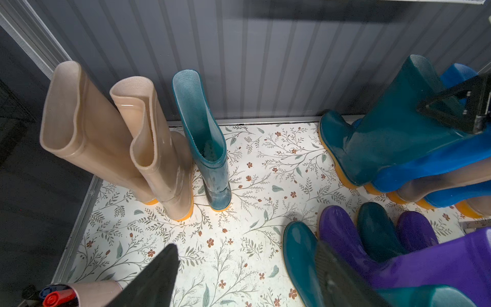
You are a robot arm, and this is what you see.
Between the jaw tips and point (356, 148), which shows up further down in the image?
The jaw tips are further down in the image.
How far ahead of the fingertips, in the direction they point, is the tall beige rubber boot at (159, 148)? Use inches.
Only counting the approach direction, the tall beige rubber boot at (159, 148) is forward of the fingertip plane by 4.8 inches.
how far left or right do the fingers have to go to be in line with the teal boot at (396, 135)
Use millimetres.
The sideways correction needed to align the end effector with the teal boot at (396, 135) is 291 millimetres right.
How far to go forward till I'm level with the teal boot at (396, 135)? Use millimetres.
The approach-axis offset between the TCP and the teal boot at (396, 135) is 246 millimetres.
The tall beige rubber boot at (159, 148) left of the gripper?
yes
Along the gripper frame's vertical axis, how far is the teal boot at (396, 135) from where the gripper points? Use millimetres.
The up/down offset of the teal boot at (396, 135) from the tool axis, in the tool frame, is 33 millimetres down.
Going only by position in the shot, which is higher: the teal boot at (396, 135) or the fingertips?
The teal boot at (396, 135) is higher in the shot.
